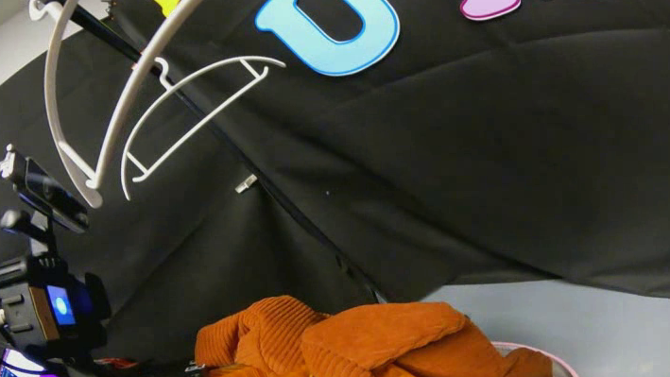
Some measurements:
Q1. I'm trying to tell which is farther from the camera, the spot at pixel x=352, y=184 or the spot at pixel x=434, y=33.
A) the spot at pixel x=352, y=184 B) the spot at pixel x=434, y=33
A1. A) the spot at pixel x=352, y=184

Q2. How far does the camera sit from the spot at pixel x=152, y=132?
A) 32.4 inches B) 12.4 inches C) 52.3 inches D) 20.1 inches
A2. A) 32.4 inches

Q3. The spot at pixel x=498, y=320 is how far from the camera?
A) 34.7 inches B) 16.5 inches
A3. A) 34.7 inches

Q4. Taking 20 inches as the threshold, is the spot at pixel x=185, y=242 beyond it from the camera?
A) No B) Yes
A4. B) Yes

